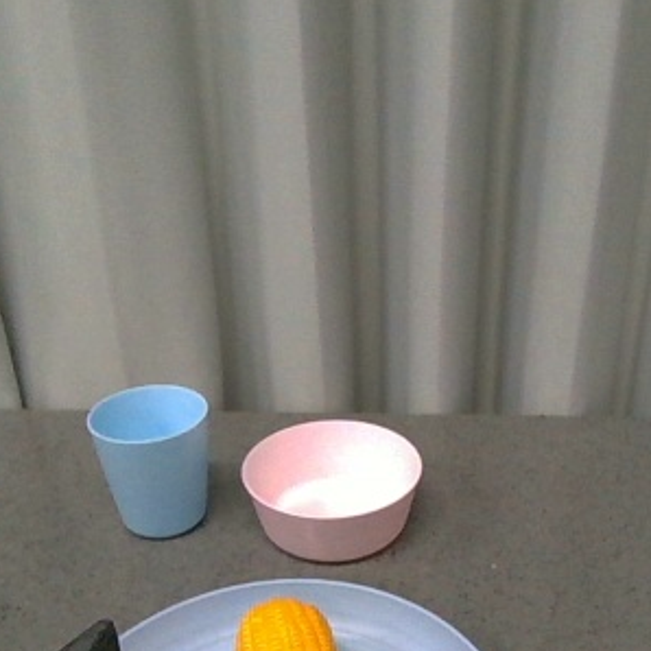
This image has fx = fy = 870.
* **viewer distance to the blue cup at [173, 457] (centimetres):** 54.8
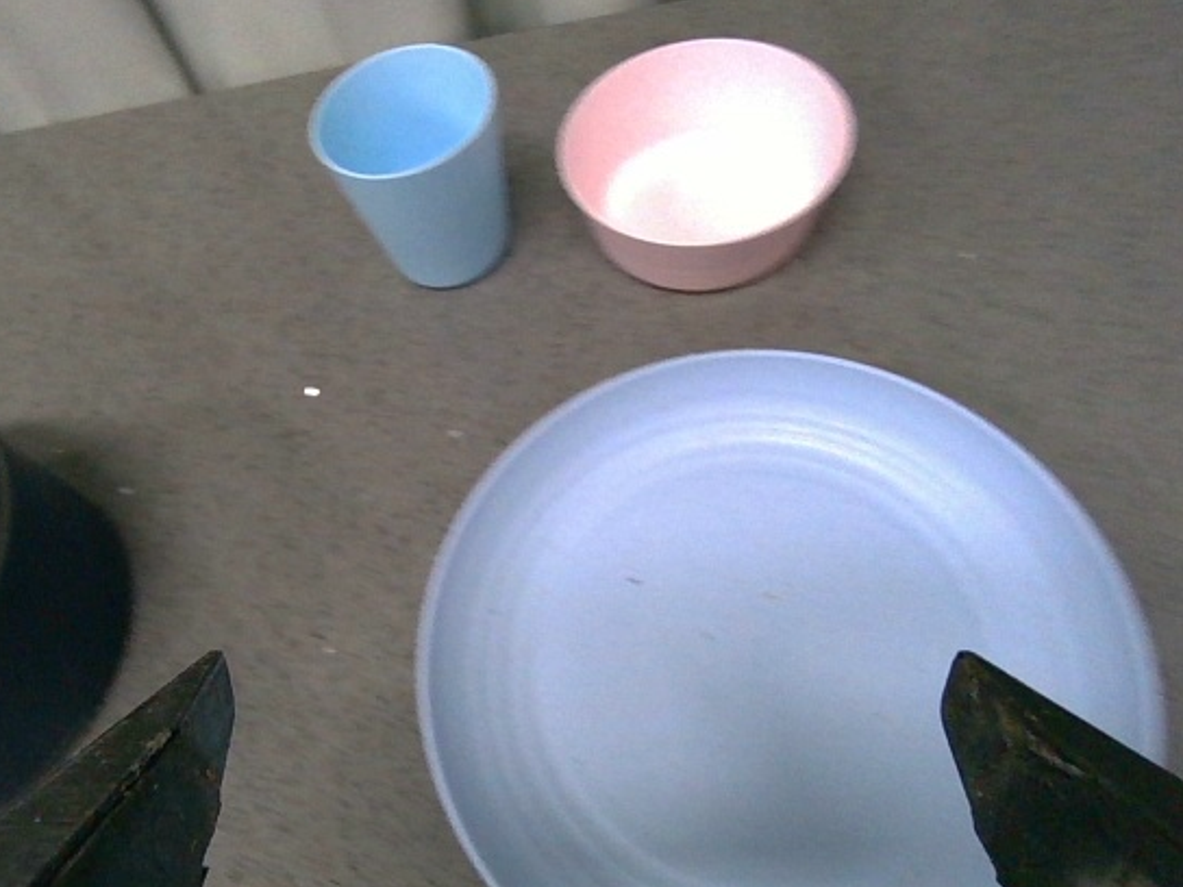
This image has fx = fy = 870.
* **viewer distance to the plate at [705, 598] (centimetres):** 30.3
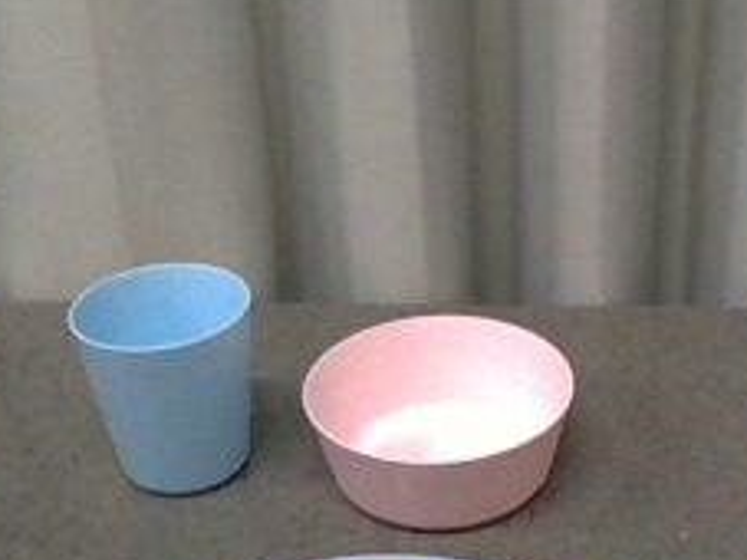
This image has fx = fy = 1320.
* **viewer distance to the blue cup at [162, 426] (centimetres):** 55.6
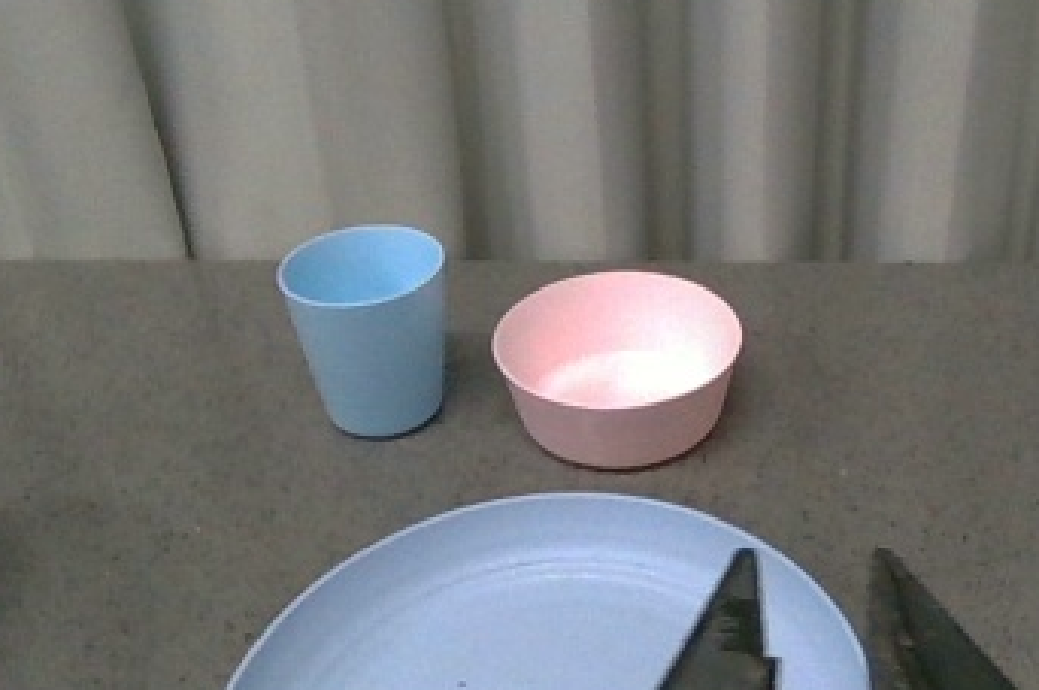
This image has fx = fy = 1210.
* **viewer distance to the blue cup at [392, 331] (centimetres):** 54.5
